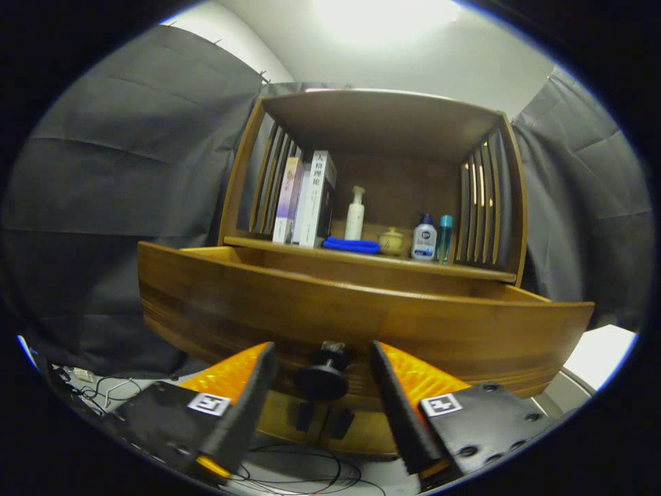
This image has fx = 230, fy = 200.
[request] am i right that the surface at <147, 269> is further from camera than the slim teal tube at <444, 238>
Return a boolean.
[reply] False
[request] how far behind the wide brown wooden drawer at <365, 324>, depth-wise, is the folded blue cloth at <351, 245>? Use inches. No need to be exact.
[reply] The folded blue cloth at <351, 245> is 16 in farther back.
[request] Estimate the distance from the camera to the countertop at <475, 270>. Use inches. No need to be exact.
[reply] Estimated at 13 in.
[request] Taking 10 in as the threshold, is the surface at <233, 296> beyond it from the camera? Return a boolean.
[reply] False
[request] hey which is further back, the surface at <181, 144> or the tall white pump bottle at <355, 214>
[reply] The surface at <181, 144> is the more distant one.
[request] Depth to the round black knob at <323, 377>, please. Use inches. No need to be exact.
[reply] 4 in.
